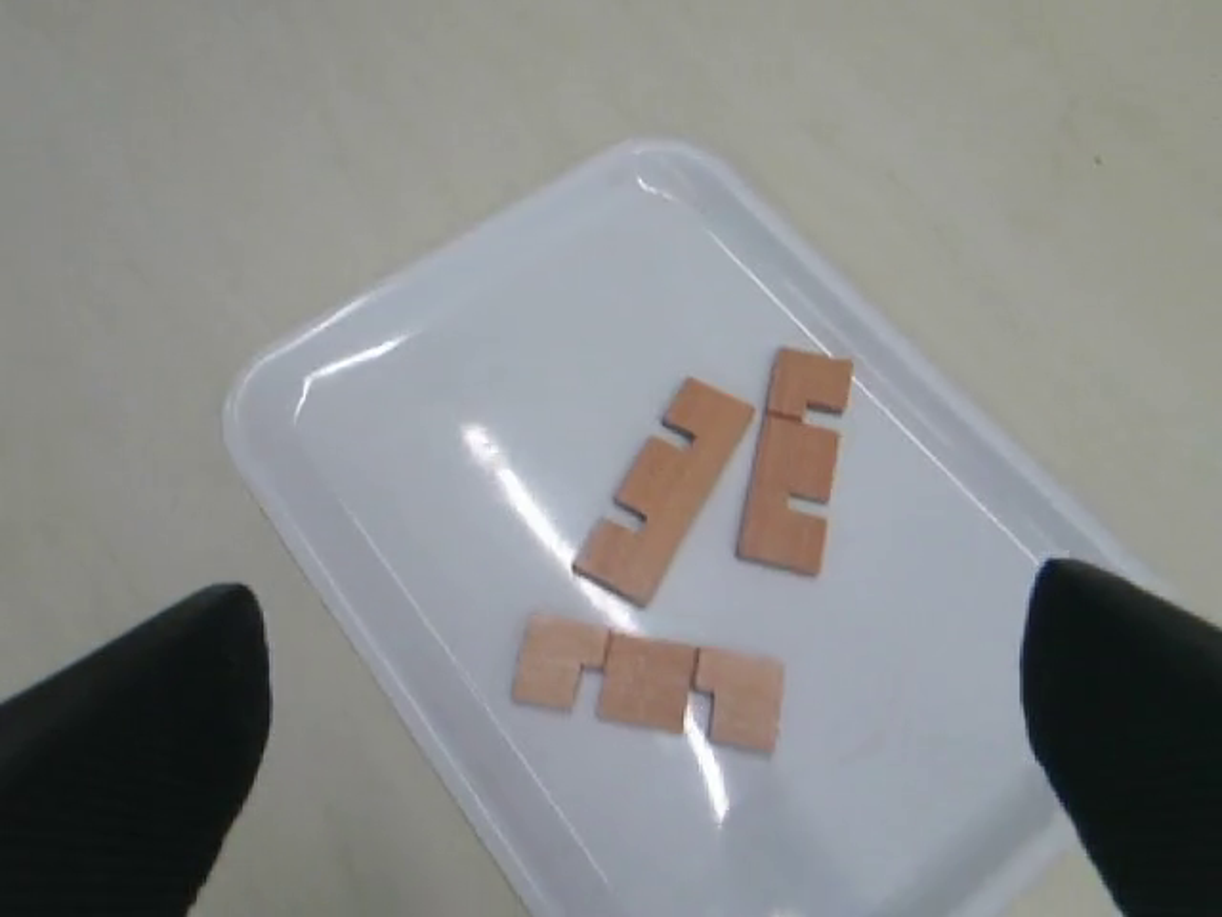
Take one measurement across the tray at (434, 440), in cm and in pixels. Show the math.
Real size ≈ 19.7 cm
Opposite edges: (434, 763), (968, 407)
Apparent size = sqrt((968 - 434)^2 + (763 - 407)^2) = 642 px
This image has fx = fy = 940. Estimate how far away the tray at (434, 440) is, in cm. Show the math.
Depth = focal length * real size / apparent size = 940 * 19.7 / 642 = 28.8 cm
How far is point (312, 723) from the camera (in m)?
0.271
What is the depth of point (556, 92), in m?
0.371
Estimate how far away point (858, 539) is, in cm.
29.3
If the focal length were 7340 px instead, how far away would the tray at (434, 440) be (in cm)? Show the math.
Depth = focal length * real size / apparent size = 7340 * 19.7 / 642 = 225.2 cm
